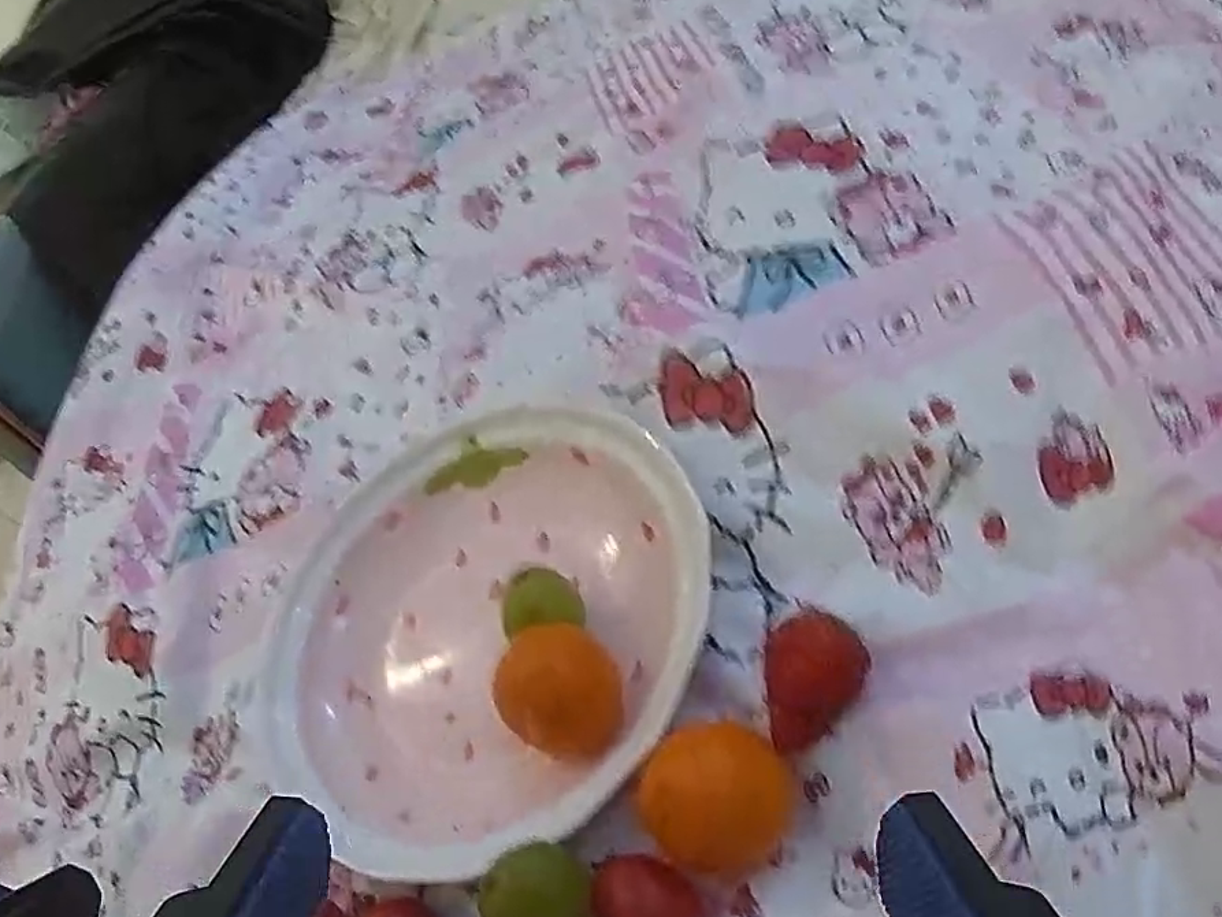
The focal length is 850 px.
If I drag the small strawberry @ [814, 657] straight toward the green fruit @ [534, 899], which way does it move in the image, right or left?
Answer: left
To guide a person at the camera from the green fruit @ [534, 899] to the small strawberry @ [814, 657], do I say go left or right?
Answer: right
